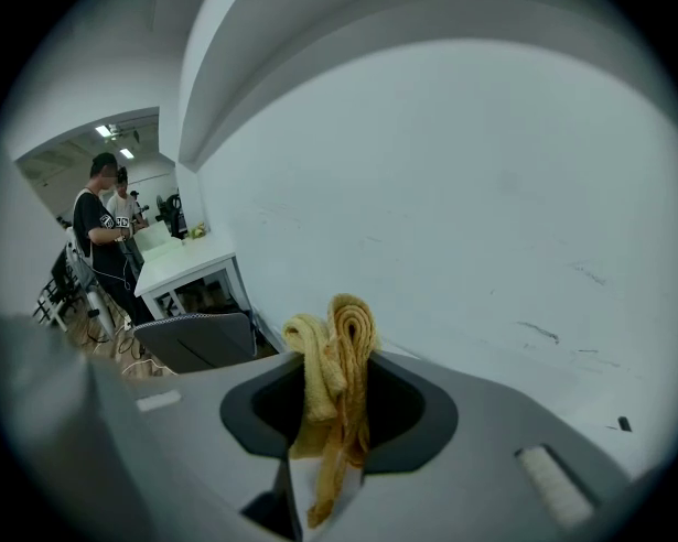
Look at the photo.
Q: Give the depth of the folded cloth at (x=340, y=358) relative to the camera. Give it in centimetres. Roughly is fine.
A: Its depth is about 8 centimetres.
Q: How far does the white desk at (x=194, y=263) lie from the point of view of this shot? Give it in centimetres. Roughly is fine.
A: That's 78 centimetres.
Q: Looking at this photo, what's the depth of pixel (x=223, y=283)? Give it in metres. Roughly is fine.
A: It's 1.64 metres away.
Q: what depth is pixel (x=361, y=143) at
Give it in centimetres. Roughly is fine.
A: Estimated at 22 centimetres.
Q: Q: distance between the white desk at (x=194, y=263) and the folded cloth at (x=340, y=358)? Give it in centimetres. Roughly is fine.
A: Just about 108 centimetres.
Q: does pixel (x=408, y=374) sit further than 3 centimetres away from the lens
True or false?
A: true
